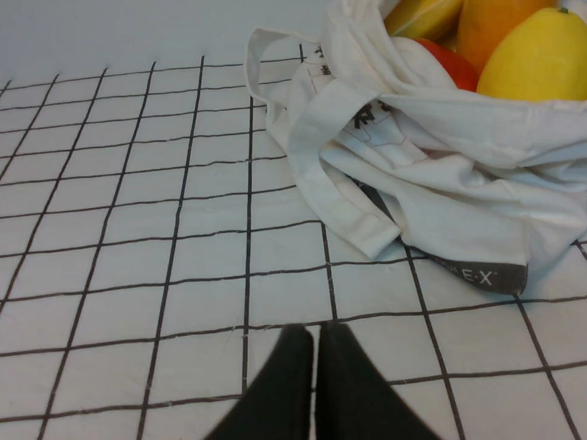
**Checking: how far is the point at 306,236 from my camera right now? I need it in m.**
~0.366 metres

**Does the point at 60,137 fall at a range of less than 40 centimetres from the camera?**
nope

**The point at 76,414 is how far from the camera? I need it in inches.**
~11.2 inches

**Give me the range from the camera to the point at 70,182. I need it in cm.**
~43.2 centimetres

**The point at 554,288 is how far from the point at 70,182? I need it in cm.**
~34.9 centimetres

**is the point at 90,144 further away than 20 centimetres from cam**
yep

